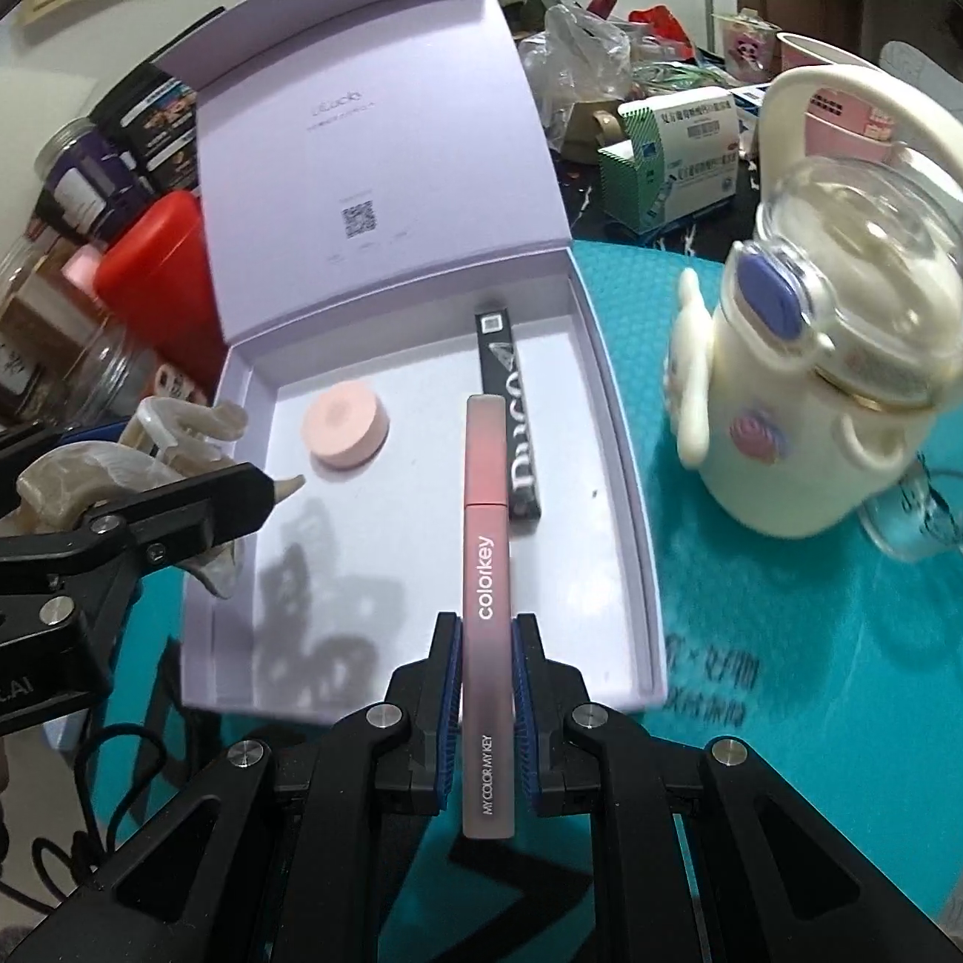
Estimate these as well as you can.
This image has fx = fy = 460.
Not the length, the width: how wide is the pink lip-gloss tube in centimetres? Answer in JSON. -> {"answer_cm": 1.3}
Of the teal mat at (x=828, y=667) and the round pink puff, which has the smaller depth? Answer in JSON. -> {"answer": "teal mat"}
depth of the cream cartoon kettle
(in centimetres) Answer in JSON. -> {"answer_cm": 7.9}
